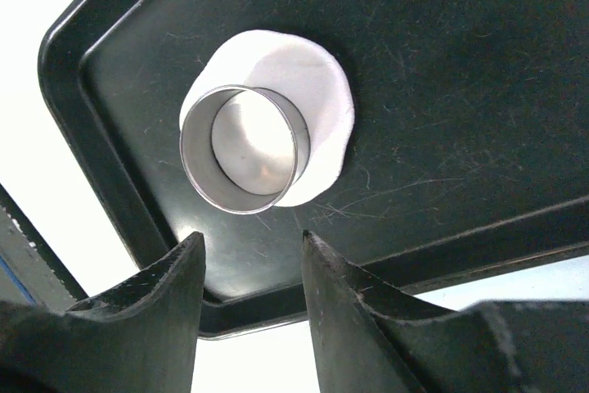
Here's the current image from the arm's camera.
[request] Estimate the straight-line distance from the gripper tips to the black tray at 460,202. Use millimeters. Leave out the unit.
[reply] 116
